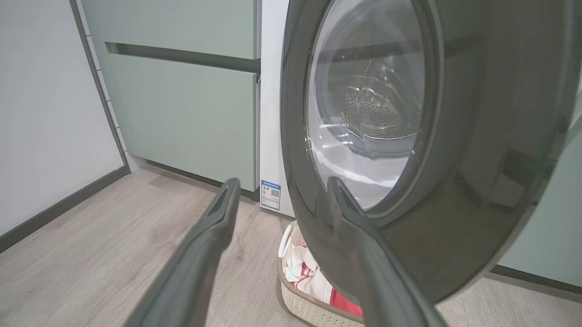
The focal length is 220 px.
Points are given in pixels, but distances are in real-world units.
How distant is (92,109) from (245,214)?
0.632 m

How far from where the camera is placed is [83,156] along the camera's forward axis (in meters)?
0.767

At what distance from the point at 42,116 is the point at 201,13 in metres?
0.566

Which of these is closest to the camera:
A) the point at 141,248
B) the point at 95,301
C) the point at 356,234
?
the point at 356,234

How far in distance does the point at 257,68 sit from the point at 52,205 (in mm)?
814

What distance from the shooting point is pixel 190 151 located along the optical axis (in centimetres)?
77.7

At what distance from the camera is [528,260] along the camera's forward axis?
543 millimetres

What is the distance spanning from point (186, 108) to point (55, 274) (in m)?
0.577

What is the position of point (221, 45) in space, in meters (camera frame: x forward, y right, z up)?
(0.533, -0.161, 0.266)

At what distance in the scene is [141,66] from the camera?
65.2cm

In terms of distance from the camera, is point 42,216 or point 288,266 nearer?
point 288,266

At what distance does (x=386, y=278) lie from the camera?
0.200 feet

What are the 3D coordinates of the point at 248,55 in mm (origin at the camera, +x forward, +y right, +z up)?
(522, -95, 237)

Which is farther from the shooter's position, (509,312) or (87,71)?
(87,71)

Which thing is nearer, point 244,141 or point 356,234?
point 356,234

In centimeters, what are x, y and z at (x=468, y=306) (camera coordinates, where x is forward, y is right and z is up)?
(56.7, 47.6, -39.6)

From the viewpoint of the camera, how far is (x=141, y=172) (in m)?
0.984

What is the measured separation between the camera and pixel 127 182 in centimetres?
92.2

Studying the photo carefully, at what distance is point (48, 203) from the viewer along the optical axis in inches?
27.45

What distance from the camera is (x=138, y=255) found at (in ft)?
2.130

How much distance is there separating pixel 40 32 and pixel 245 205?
768mm

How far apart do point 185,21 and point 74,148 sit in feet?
1.943

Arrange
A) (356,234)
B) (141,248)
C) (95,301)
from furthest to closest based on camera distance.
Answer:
(141,248)
(95,301)
(356,234)
